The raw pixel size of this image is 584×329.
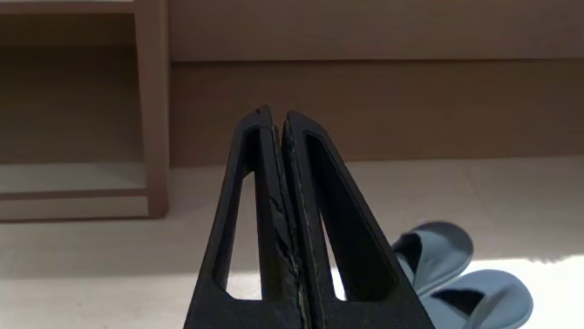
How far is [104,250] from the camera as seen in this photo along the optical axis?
954mm

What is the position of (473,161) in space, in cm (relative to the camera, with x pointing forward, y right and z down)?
(122.6, 37.6, -0.7)

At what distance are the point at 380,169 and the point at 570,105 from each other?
55.1 cm

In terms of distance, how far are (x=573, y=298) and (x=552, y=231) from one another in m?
0.149

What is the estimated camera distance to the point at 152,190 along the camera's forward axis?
3.192 feet

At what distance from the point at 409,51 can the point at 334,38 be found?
0.681 feet

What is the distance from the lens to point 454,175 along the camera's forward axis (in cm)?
118.9

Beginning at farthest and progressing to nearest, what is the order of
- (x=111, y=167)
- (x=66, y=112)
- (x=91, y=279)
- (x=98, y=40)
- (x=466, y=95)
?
(x=466, y=95) → (x=98, y=40) → (x=66, y=112) → (x=111, y=167) → (x=91, y=279)

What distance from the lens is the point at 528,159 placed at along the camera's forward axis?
1253mm

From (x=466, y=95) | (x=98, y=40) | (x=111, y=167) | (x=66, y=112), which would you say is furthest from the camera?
(x=466, y=95)

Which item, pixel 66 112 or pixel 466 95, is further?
pixel 466 95

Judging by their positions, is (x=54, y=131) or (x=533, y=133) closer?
(x=54, y=131)

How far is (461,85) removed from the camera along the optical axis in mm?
1425

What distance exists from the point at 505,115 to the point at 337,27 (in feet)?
1.453

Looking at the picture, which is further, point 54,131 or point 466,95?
point 466,95

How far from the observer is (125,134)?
1.063 metres

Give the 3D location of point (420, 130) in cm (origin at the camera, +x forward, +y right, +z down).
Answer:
(128.6, 28.1, -7.7)

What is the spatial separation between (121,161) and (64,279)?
0.231m

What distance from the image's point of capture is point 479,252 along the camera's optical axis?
1.060 metres

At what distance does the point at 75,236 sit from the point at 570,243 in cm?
89.7

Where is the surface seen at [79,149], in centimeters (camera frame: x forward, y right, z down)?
(101.9, -39.6, -2.8)

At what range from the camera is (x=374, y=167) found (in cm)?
118.6

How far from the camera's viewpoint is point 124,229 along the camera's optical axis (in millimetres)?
992
